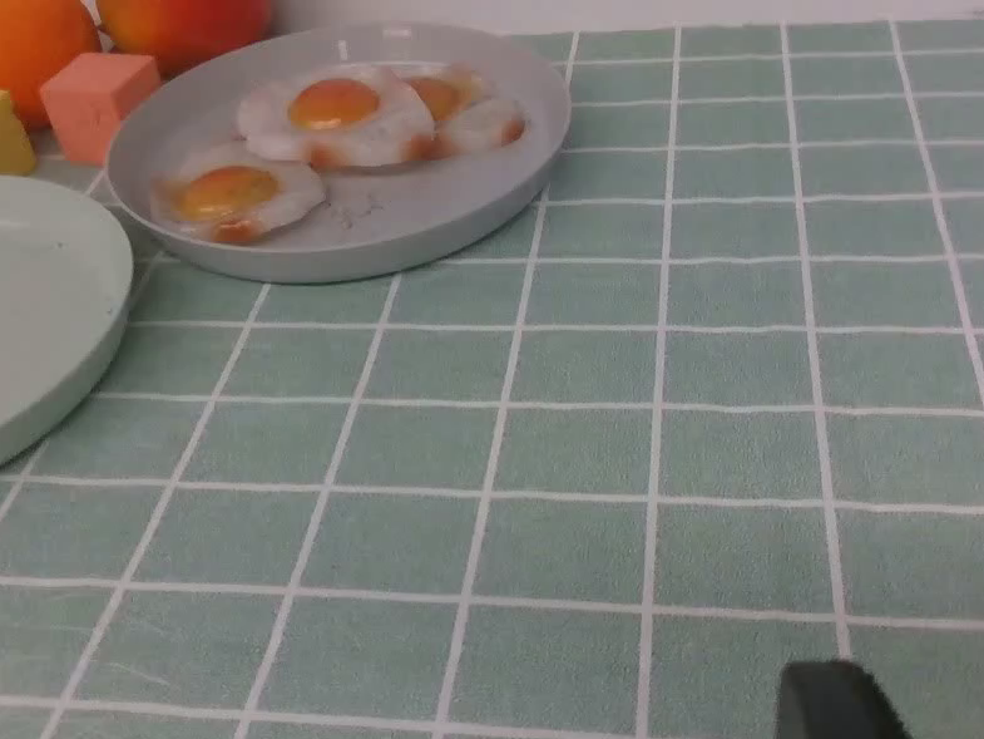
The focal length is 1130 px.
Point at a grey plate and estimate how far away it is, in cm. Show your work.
Position in the image: (401, 217)
Edge pixels: (113, 191), (569, 115)
Size in pixels = √((569 − 113)² + (191 − 115)²) = 462 px
Real size ≈ 18.3 cm
Depth = focal length × real size ÷ size in pixels = 1130 × 18.3 ÷ 462 = 44.8 cm
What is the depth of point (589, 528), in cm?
31.4
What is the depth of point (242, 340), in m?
0.39
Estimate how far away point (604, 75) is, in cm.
51.0
